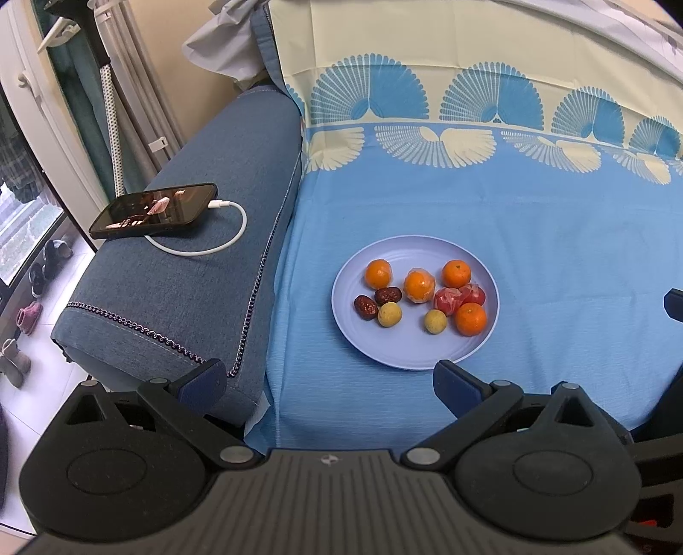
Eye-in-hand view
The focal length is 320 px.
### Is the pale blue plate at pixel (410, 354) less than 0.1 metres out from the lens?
No.

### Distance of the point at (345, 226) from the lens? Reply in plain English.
That's 0.497 metres.

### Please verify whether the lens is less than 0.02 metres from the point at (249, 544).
No.

